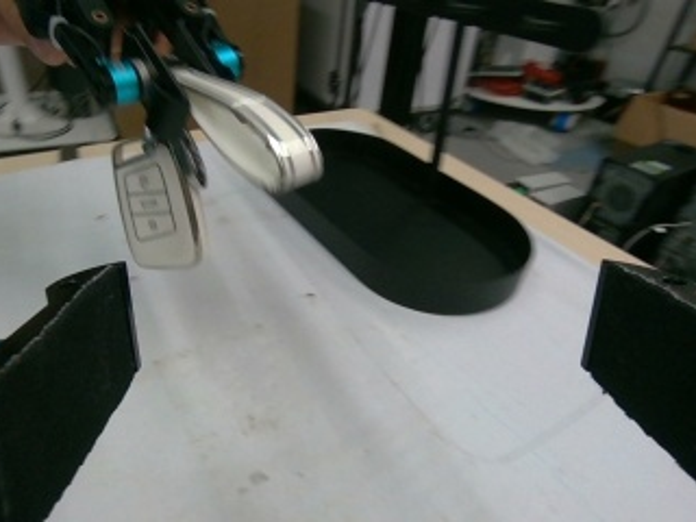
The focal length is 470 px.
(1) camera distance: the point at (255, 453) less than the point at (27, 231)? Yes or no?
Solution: yes
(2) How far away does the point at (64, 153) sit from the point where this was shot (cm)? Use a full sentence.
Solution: The point at (64, 153) lies at roughly 50.7 centimeters from the camera.
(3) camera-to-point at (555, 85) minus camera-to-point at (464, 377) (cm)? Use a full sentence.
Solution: Taking the point at (464, 377) as the reference, the point at (555, 85) is farther away by 244.7 centimeters.
